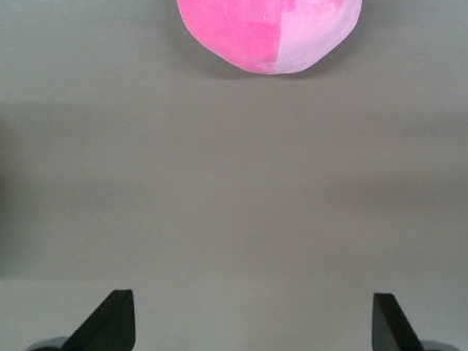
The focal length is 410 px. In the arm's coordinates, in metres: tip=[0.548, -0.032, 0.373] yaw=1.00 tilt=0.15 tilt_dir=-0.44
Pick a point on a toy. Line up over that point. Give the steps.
Toy: pixel (268, 1)
Where the gripper would land: (266, 124)
Error right in the image ≈ 0.007 m
Error up in the image ≈ 0.136 m
Image right, in the arm's axes = (cos(yaw), sin(yaw)) = (cos(1.00), sin(1.00)) = (0.540, 0.841)
Image up, in the arm's axes = (-sin(yaw), cos(yaw)) = (-0.841, 0.540)
Move = error right × image right + error up × image up = 0.007 × (0.540, 0.841) + 0.136 × (-0.841, 0.540) = (-0.111, 0.079) m
Target = tip + move = (0.548, -0.032) + (-0.111, 0.079) = (0.437, 0.047) m
Distance to move = √((-0.111)² + 0.079²) = 0.136 m
Lined up already (within 0.02 m)? 0.136 ≥ 0.02, so no
